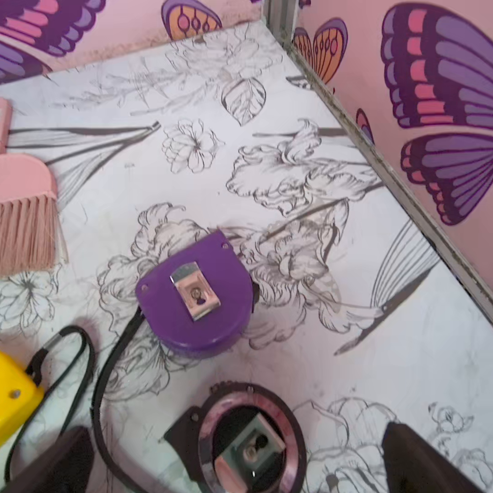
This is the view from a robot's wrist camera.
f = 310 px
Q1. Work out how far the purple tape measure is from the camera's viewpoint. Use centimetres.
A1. 18.6

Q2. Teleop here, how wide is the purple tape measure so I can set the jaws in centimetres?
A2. 6.5

